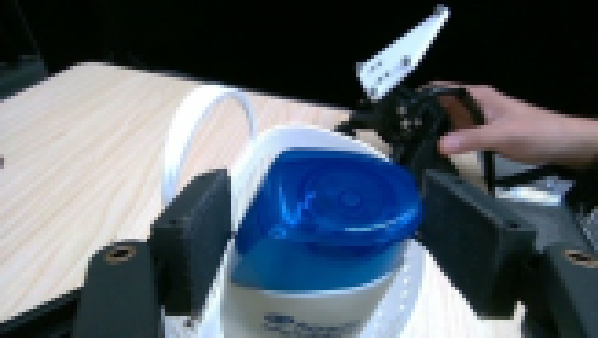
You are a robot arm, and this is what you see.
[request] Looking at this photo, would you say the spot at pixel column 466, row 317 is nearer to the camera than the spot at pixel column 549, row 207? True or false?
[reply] true
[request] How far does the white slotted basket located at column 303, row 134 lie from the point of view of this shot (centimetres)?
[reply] 22.1 cm
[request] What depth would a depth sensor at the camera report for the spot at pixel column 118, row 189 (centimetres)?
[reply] 29.1 cm
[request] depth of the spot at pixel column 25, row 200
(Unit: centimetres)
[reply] 27.0 cm
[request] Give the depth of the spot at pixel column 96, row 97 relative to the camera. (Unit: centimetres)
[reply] 40.1 cm
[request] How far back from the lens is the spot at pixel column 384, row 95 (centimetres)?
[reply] 24.9 cm
